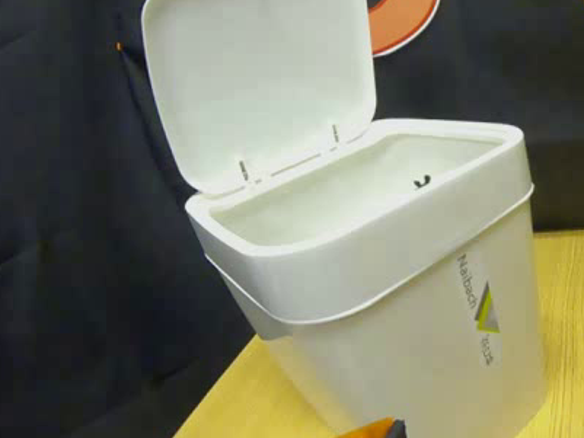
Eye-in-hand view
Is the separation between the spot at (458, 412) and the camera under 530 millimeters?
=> Yes.
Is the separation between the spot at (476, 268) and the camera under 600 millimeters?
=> Yes.
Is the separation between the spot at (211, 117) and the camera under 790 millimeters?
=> Yes.
